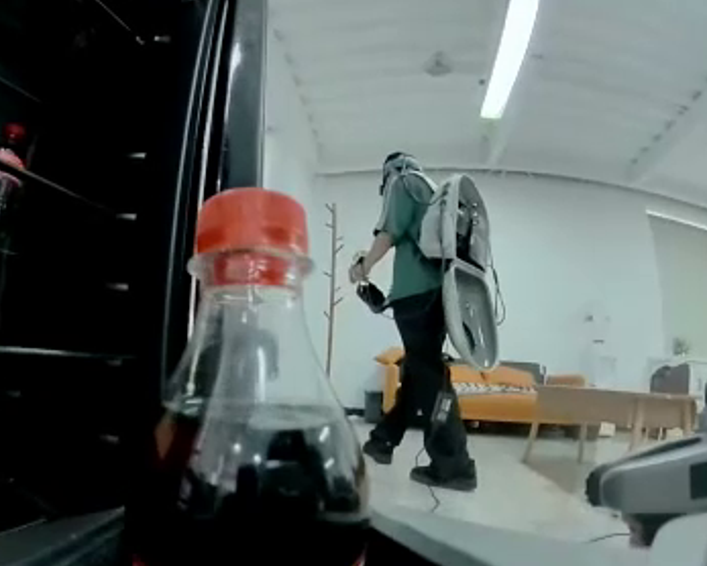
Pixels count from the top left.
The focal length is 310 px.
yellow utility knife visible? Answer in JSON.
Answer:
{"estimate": false}
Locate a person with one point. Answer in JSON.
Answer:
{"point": [424, 332]}
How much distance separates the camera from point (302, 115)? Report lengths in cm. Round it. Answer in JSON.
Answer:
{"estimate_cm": 299}
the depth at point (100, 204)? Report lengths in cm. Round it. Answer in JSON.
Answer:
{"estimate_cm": 25}
